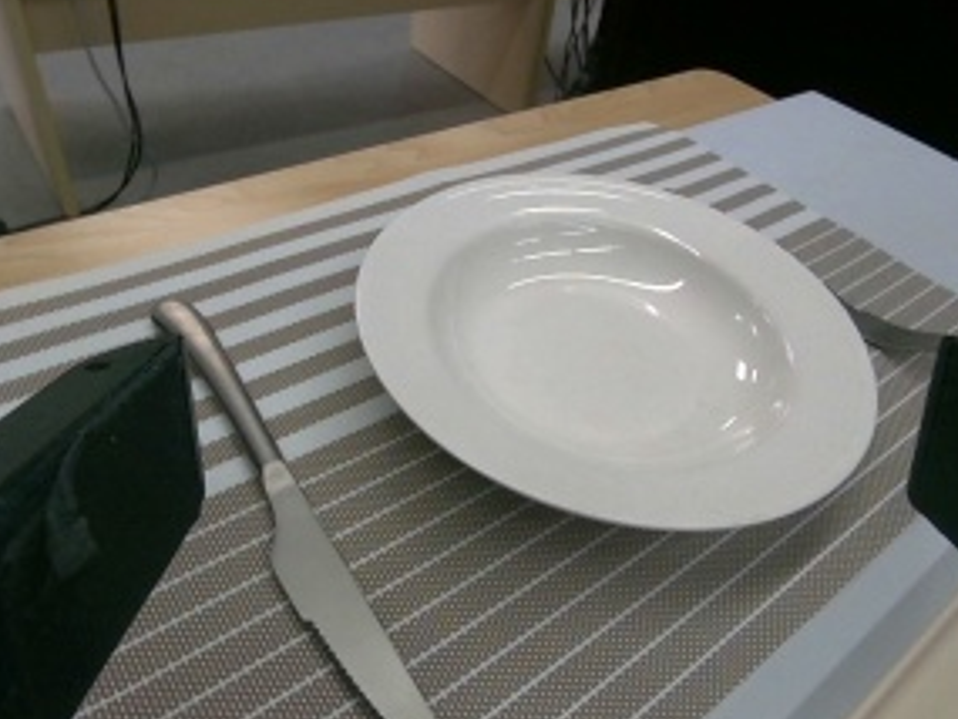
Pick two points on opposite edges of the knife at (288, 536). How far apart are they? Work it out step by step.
Real size ≈ 1.7 cm
Edges: (270, 547), (317, 521)
Size in the image = √((317 − 270)² + (547 − 521)²) = 54 px
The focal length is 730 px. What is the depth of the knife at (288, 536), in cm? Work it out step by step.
Distance = focal length × real size / size in the image = 730 × 1.7 / 54 = 23.0 cm
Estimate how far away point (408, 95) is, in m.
2.140
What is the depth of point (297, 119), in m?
1.972
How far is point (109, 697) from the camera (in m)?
0.204
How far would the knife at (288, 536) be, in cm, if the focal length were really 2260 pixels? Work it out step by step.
Distance = focal length × real size / size in the image = 2260 × 1.7 / 54 = 71.1 cm
